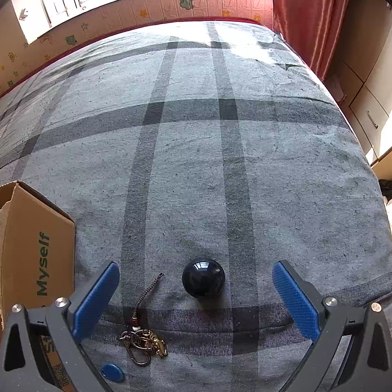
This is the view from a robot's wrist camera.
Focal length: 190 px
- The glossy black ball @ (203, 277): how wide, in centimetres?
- That'd be about 3.7 centimetres.
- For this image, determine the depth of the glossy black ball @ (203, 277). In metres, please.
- About 0.147 metres from the camera.
